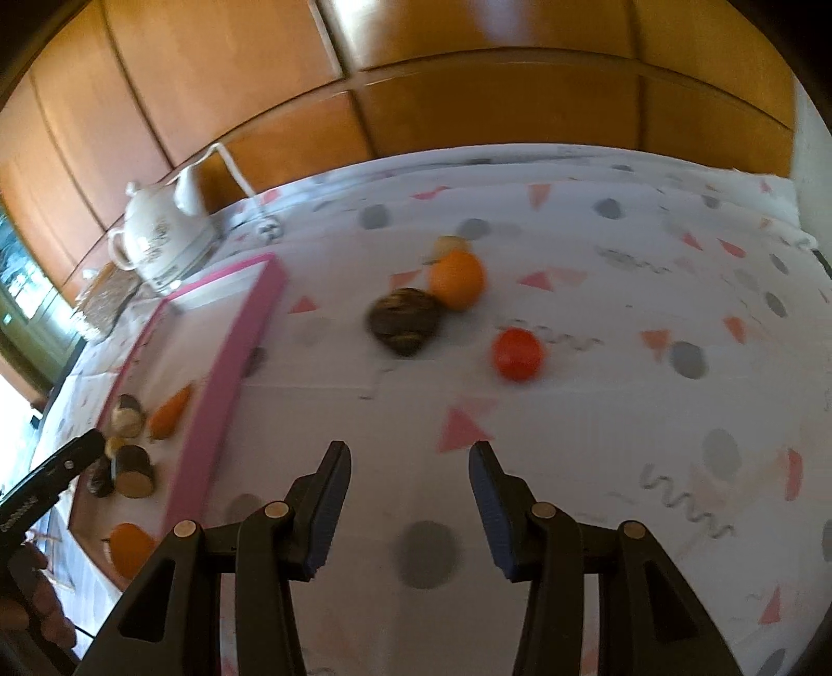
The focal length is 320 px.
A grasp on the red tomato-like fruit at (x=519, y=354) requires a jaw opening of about 28 millimetres.
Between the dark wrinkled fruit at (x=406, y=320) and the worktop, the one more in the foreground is the worktop.
